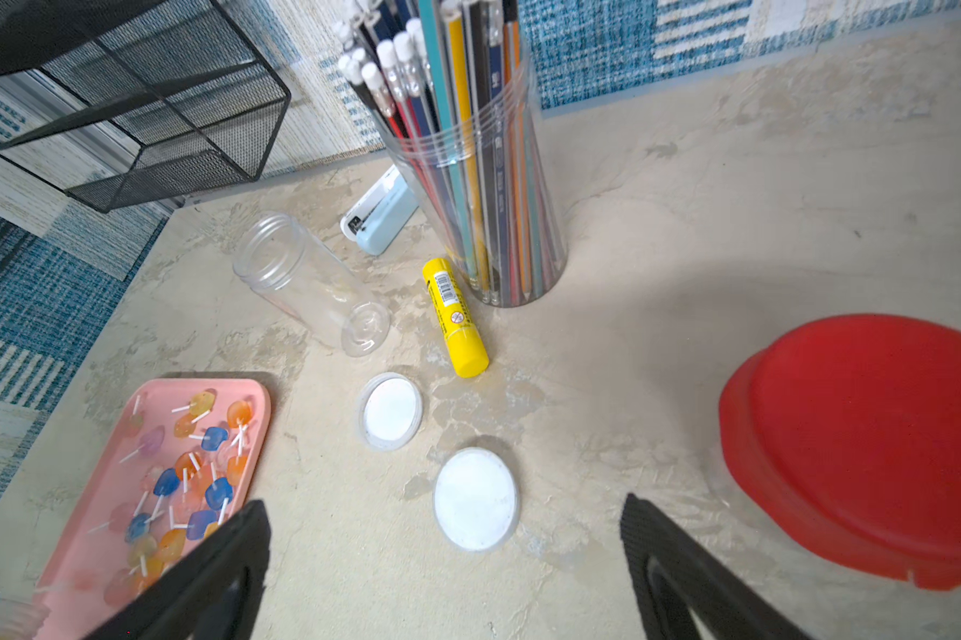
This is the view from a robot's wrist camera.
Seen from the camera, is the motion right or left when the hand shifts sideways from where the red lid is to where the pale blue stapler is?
left
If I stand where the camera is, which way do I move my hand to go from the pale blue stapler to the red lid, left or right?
right
